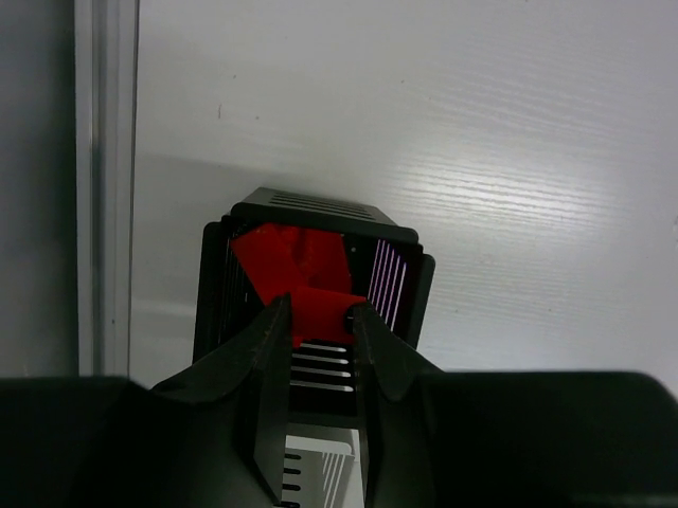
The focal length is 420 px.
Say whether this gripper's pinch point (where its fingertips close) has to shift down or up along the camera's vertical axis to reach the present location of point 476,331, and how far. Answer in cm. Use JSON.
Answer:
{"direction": "down", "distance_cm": 3.4}

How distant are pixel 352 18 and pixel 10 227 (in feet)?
0.771

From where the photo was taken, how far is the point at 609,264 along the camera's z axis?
27.6 cm

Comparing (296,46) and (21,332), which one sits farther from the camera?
(21,332)

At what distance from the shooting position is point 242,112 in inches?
9.30

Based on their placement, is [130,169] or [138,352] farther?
[138,352]

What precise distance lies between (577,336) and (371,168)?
0.187m

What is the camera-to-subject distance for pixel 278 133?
0.241 meters

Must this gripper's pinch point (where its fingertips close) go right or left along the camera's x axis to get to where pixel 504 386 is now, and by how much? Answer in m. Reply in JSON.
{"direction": "right", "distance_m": 0.020}

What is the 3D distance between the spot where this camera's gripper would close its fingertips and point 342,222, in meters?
0.031

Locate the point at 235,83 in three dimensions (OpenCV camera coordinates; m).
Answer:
(-0.060, -0.096, 0.232)

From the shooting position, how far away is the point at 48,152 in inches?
9.73

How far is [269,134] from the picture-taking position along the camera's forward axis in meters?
0.241

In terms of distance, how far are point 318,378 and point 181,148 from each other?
0.151 m

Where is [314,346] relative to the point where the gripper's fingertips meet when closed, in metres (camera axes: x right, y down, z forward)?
(-0.008, 0.028, 0.059)

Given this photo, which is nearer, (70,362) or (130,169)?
(130,169)

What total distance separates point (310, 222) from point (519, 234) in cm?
17.1

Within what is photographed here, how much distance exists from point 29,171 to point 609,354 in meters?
0.399

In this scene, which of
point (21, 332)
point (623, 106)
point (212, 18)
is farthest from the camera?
point (21, 332)

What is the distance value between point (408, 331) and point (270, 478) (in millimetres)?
83

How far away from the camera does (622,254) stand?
0.275 meters

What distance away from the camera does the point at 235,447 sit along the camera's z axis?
6.6 cm

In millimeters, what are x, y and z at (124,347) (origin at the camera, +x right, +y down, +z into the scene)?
(-143, 61, 270)

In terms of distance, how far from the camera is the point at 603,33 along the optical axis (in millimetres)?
239

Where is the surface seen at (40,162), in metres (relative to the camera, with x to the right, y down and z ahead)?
(-0.181, -0.055, 0.246)

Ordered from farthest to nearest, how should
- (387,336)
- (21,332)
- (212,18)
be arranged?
(21,332)
(212,18)
(387,336)

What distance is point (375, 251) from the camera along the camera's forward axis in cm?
25.8
